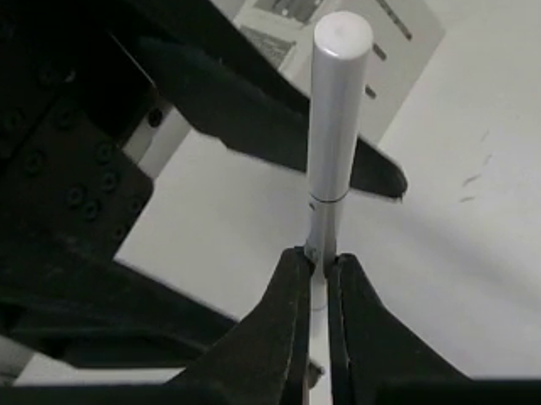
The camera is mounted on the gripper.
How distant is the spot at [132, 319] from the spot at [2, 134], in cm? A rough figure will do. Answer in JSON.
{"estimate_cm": 6}

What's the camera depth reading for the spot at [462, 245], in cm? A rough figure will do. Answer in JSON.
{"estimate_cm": 50}

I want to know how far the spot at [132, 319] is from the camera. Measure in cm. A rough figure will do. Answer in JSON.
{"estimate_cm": 15}

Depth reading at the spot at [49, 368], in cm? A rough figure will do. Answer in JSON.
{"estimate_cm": 77}

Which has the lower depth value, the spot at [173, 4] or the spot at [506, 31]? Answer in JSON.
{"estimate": "spot at [173, 4]"}

